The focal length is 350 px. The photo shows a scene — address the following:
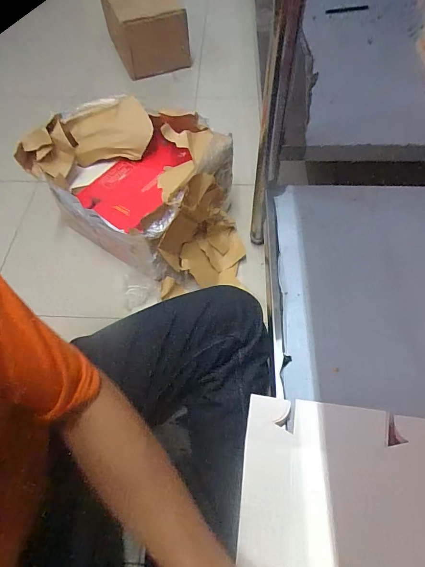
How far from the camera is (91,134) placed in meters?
0.782

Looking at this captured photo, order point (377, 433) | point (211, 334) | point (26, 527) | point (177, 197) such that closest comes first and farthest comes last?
point (26, 527)
point (377, 433)
point (211, 334)
point (177, 197)

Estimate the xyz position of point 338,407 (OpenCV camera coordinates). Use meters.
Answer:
(0.154, 0.153, 0.432)

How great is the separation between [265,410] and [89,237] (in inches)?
23.06

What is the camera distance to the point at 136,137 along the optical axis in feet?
2.490

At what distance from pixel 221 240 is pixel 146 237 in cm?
20.8

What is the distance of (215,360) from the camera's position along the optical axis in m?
0.521

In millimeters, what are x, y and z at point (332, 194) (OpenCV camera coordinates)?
(223, -165, 655)

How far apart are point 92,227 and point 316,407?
1.814 ft

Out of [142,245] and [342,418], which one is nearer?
[342,418]

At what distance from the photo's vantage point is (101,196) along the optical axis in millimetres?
736

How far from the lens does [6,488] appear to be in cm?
31.1

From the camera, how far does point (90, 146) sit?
2.559 ft

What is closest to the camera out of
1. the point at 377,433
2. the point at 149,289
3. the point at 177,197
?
the point at 377,433

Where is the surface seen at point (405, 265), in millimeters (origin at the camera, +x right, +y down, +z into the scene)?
(354, -34, 647)

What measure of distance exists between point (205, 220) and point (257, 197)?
0.122 meters

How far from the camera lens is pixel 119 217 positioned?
0.708m

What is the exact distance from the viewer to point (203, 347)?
1.730ft

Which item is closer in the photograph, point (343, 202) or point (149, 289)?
point (343, 202)

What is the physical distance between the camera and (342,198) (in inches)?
25.64

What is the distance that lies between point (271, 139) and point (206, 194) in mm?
189

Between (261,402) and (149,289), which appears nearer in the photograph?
(261,402)

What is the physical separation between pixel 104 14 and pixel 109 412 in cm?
123.8
